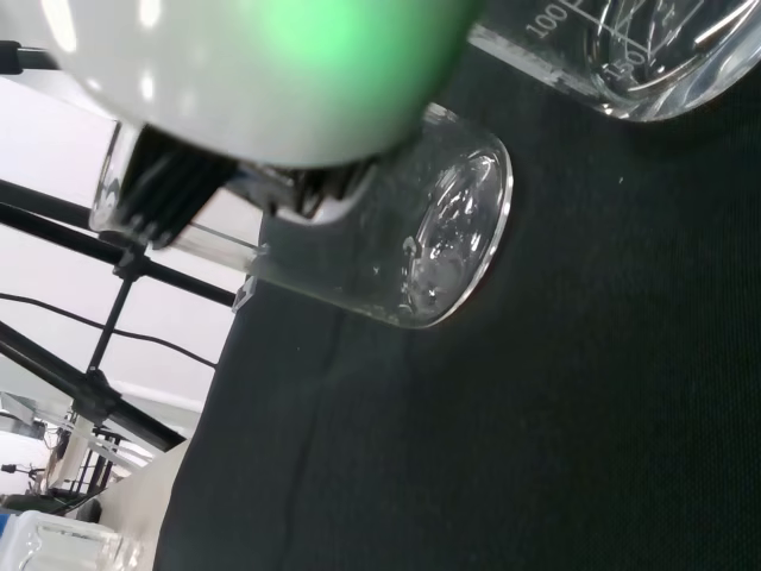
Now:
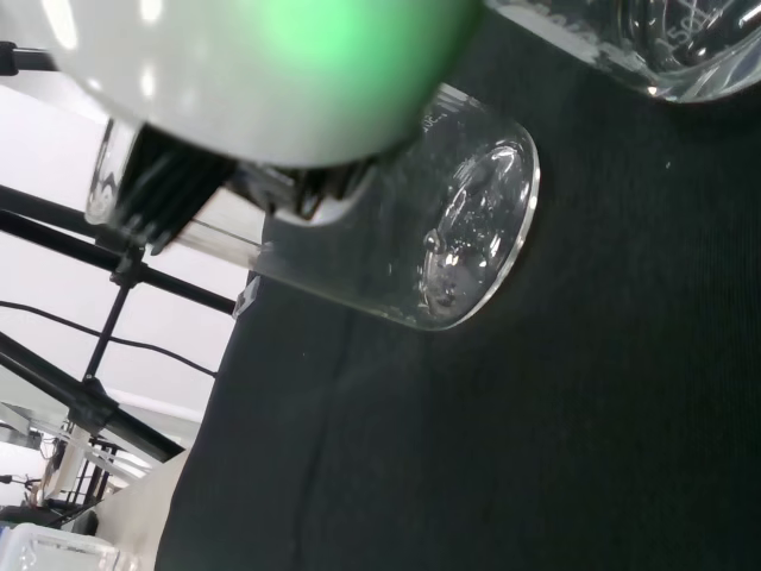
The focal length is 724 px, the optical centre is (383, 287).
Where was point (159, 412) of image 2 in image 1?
[162, 402]
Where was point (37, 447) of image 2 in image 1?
[41, 437]
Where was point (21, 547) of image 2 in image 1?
[28, 533]
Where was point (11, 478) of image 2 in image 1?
[15, 468]
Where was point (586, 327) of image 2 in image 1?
[548, 328]
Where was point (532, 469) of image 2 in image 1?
[497, 457]
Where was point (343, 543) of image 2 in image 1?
[330, 526]
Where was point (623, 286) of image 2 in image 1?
[580, 290]
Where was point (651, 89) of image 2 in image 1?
[607, 110]
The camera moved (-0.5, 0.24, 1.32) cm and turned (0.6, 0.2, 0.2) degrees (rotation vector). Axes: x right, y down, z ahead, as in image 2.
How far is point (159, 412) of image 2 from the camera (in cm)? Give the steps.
In image 1: (162, 402)
Lens distortion: small
Corrected for the turn = (162, 402) rotated by (-0.6, -0.2, -0.2) degrees = (159, 411)
Disparity in y = 411 - 412 = -1 px, too small to triangulate
Estimated depth ~ 222.8 cm
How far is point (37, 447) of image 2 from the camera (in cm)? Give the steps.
In image 1: (41, 437)
Lens distortion: small
Corrected for the turn = (41, 437) rotated by (-0.6, -0.2, -0.2) degrees = (38, 446)
Disparity in x = 38 - 37 = 1 px, too small to triangulate
Estimated depth ~ 373.7 cm
